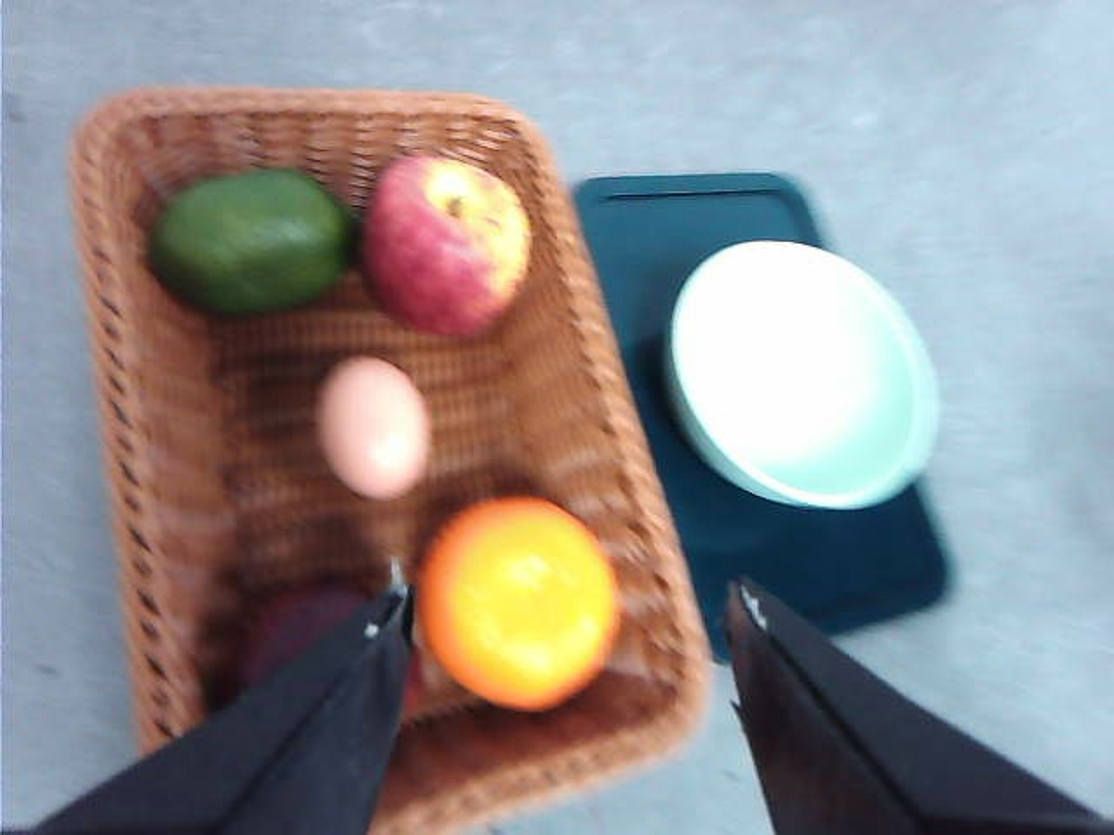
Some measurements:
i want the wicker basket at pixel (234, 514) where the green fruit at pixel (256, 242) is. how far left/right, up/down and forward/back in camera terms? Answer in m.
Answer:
0.014 m right, 0.109 m up, 0.011 m back
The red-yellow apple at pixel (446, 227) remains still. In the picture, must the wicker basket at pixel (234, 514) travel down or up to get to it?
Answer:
up
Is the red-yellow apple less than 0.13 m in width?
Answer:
yep
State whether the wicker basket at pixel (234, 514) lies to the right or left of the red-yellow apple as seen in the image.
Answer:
left
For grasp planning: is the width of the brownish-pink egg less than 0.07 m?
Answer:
yep
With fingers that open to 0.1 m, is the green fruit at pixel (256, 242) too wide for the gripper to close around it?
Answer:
nope
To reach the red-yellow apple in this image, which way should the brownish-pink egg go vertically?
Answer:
up
